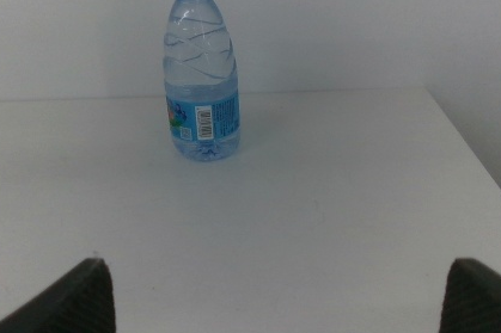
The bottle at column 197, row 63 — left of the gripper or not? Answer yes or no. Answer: Yes.
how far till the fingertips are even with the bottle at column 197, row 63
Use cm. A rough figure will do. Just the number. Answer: 36
